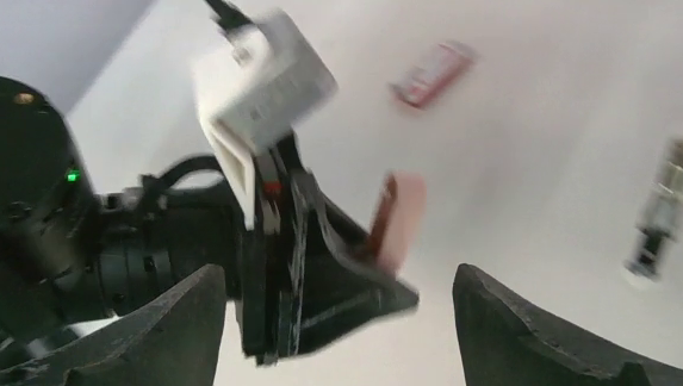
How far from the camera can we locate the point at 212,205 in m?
0.227

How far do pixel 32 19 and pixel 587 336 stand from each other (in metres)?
0.825

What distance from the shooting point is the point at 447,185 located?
1.465ft

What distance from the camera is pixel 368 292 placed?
263 millimetres

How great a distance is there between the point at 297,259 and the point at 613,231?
26.9 centimetres

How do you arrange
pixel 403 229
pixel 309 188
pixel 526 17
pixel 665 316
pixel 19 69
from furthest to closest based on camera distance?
pixel 19 69, pixel 526 17, pixel 665 316, pixel 403 229, pixel 309 188

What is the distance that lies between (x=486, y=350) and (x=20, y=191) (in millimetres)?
134

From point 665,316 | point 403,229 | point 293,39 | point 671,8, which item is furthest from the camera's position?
point 671,8

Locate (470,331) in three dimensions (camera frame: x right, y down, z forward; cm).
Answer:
(3.3, 3.5, 12.8)

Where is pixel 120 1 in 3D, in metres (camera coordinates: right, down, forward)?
(-0.339, -0.294, 0.799)

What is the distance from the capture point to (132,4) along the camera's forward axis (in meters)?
0.814

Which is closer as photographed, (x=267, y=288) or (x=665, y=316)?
(x=267, y=288)

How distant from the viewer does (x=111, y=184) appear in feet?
2.053

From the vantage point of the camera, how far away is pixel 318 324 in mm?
257

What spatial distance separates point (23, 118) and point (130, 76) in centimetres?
60.4

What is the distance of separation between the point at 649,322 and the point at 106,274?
33.5 cm

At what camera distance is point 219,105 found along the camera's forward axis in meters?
0.180

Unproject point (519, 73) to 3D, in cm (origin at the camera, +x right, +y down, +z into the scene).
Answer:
(16.2, -10.9, 46.9)

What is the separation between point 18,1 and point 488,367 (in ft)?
2.634

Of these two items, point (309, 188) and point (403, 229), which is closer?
point (309, 188)

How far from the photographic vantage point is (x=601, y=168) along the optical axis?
0.400m

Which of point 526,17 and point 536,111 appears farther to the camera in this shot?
point 526,17

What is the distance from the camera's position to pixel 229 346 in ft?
1.507
